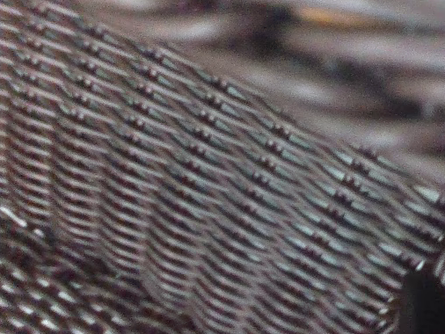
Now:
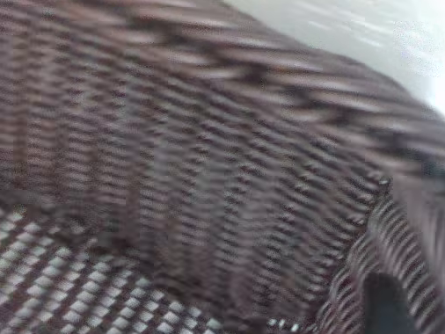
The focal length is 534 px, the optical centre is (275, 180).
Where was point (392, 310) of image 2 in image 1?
on the gripper
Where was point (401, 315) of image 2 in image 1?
on the gripper
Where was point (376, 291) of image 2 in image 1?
on the gripper
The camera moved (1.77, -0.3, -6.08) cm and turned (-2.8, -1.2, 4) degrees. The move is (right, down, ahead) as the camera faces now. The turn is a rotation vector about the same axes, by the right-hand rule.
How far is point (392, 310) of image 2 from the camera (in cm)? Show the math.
Same point in image 1: it moves with the camera, so can't triangulate
Estimated depth ≈ 10.5 cm
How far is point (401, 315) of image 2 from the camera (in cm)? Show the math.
Same point in image 1: it moves with the camera, so can't triangulate
Estimated depth ≈ 10.4 cm
